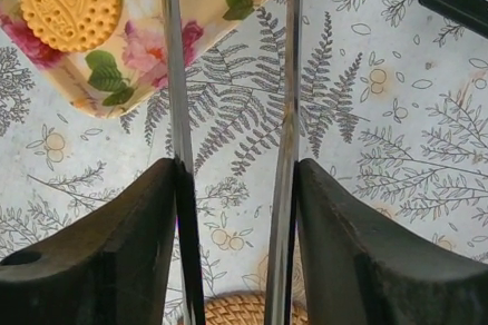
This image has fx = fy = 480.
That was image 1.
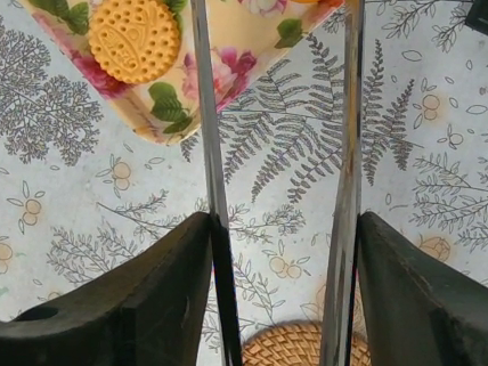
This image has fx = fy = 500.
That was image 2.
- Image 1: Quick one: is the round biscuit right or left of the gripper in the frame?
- left
